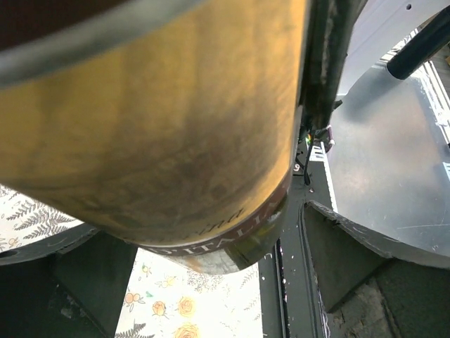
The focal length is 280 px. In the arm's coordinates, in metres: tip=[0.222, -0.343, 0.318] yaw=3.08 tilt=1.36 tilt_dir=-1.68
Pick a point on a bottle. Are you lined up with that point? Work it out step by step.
Bottle: pixel (157, 139)
Where the gripper would land if lowered straight down: (175, 275)
Gap right in the image ≈ -0.033 m
Gap up in the image ≈ -0.030 m, after correcting for the viewing angle (in raw pixels, the point is above the landing spot)
Image right, in the arm's axes = (cos(yaw), sin(yaw)) = (cos(3.08), sin(3.08)) = (-0.998, 0.062)
Image up, in the arm's axes = (-sin(yaw), cos(yaw)) = (-0.062, -0.998)
Move = gap right × image right + gap up × image up = -0.033 × (-0.998, 0.062) + (-0.030) × (-0.062, -0.998) = (0.035, 0.028) m
Goal = tip + move = (0.222, -0.343) + (0.035, 0.028) = (0.257, -0.315) m
Distance to move = √(0.035² + 0.028²) = 0.045 m
Lined up (within 0.02 m)? 0.045 ≥ 0.02, so no
